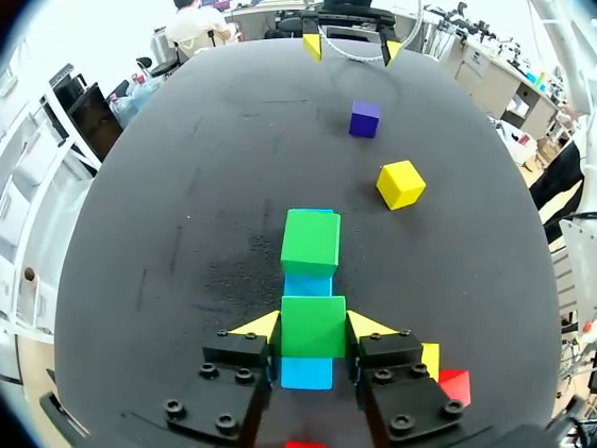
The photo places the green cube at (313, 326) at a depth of 9 cm.
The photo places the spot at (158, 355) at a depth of 14 cm.
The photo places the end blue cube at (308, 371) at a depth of 11 cm.
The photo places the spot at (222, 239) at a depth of 19 cm.
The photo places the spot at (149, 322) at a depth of 15 cm.
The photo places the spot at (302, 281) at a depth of 14 cm.
